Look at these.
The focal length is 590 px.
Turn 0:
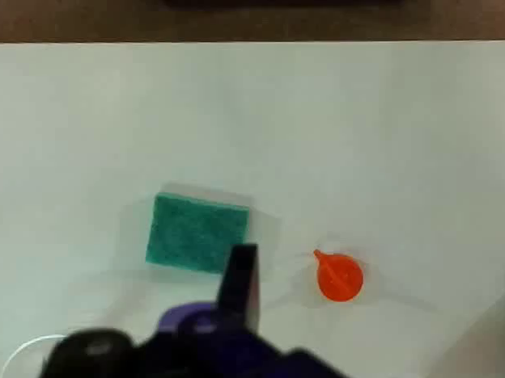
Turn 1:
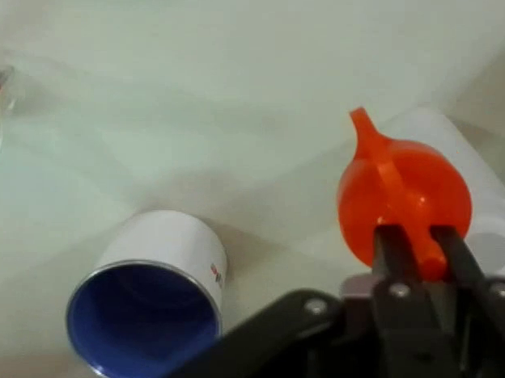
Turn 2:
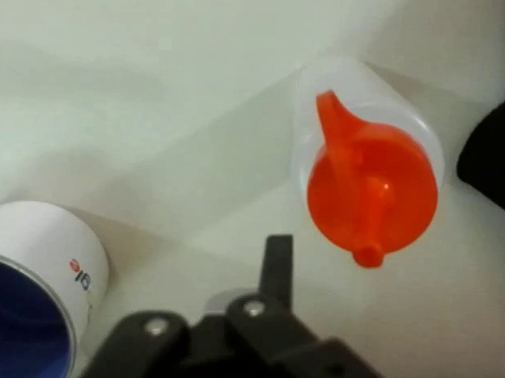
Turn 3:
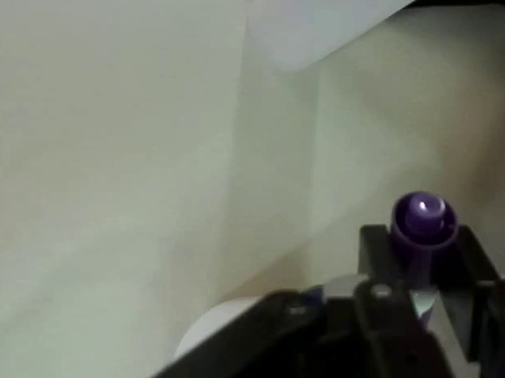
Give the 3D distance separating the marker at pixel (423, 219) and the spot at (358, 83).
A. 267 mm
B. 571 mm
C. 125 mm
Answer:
A
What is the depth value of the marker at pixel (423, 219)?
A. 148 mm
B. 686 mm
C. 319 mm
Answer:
A
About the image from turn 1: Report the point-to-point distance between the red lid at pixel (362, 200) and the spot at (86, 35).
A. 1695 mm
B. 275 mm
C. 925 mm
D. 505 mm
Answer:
B
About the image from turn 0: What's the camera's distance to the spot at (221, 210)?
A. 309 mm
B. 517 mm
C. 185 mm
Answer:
B
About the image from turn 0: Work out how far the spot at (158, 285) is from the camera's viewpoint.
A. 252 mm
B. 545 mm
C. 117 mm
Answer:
B
